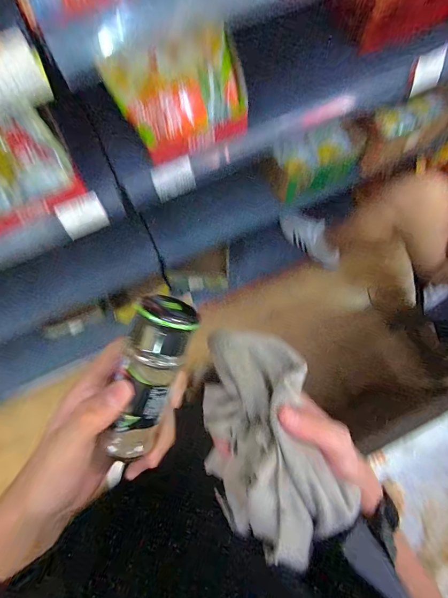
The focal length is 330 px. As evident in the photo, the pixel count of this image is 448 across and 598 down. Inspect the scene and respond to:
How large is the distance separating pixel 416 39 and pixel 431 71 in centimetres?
10.6

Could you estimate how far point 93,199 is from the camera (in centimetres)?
52.6

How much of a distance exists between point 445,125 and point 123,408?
40.74 inches

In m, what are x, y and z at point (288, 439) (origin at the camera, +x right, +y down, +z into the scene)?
(0.042, 0.093, 0.214)

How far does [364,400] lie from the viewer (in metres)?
1.283

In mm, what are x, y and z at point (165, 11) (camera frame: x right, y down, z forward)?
(-78, -386, 437)

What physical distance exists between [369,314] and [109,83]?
1.148 meters

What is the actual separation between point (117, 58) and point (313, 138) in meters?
0.504

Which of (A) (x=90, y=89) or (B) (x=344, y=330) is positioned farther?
(B) (x=344, y=330)

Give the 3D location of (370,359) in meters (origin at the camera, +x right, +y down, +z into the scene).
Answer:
(0.584, 0.241, 1.294)

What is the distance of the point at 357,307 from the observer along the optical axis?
1.283m

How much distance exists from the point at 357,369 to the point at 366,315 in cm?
23.2

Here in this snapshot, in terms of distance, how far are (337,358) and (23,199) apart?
1234mm

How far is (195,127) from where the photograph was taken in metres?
0.512

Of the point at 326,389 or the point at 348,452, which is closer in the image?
the point at 348,452

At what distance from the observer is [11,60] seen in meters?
0.308

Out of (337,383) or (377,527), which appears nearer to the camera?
(377,527)

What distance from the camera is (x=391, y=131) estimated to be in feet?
2.558

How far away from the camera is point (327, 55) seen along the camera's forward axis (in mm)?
654

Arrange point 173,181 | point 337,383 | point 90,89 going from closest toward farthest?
1. point 90,89
2. point 173,181
3. point 337,383

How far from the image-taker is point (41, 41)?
0.311 m

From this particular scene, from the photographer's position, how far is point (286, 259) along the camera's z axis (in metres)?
1.243

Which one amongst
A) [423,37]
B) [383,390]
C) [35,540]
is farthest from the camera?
[383,390]
